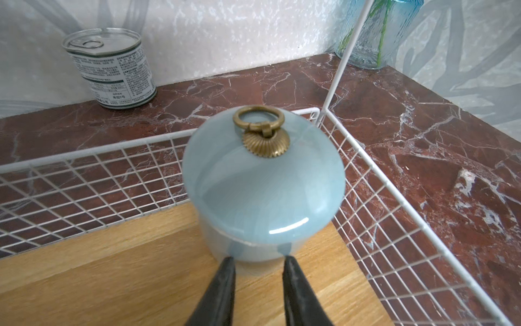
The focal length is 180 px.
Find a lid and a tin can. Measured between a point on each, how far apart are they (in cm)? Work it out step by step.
Lid: pixel (268, 200), depth ≈ 6.8 cm
Tin can: pixel (105, 51), depth ≈ 19.2 cm
Offset across the image ≈ 20.6 cm
Depth offset = 19.2 − 6.8 = 12.4 cm
Distance = √(offset across the image² + depth offset²) = √(20.6² + 12.4²) = 24.0 cm
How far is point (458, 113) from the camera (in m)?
0.338
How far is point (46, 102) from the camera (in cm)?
23.4
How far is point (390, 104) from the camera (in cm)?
32.5
